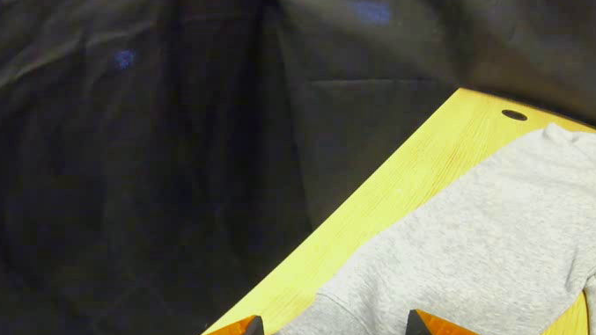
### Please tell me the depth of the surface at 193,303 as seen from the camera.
49 cm

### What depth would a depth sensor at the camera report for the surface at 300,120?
69 cm

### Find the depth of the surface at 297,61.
61 cm

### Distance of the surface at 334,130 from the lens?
67 cm

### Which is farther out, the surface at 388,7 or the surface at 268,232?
the surface at 268,232

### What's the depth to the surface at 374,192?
24 cm

